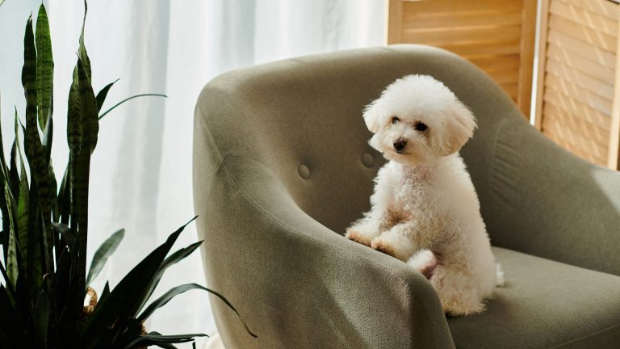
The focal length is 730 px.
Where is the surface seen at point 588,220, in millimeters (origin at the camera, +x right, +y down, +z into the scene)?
(759, 124, 1989)

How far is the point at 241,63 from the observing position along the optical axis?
2355 mm

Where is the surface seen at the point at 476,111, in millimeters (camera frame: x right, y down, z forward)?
(503, -191, 2199)

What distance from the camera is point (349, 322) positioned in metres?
1.43

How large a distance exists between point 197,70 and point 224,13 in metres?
0.20

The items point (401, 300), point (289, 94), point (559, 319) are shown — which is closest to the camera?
point (401, 300)

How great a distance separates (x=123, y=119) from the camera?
7.18 feet

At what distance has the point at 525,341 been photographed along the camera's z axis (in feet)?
5.06

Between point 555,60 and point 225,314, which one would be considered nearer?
point 225,314

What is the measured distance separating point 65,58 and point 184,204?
1.96 feet

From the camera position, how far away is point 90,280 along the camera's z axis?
57.8 inches

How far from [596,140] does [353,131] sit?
1.05 m

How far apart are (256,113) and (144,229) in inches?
26.3

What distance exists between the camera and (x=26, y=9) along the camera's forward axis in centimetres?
196

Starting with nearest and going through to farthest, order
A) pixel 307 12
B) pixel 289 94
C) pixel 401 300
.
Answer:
pixel 401 300
pixel 289 94
pixel 307 12

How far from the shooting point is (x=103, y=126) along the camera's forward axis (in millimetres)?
2178

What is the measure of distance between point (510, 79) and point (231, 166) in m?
1.36

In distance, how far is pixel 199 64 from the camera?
2299 millimetres

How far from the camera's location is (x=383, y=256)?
1383 mm

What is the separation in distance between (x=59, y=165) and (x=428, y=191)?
112 cm

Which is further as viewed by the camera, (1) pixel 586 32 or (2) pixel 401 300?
(1) pixel 586 32

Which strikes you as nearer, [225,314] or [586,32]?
[225,314]

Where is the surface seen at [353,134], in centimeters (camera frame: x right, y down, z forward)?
(12, -11, 204)
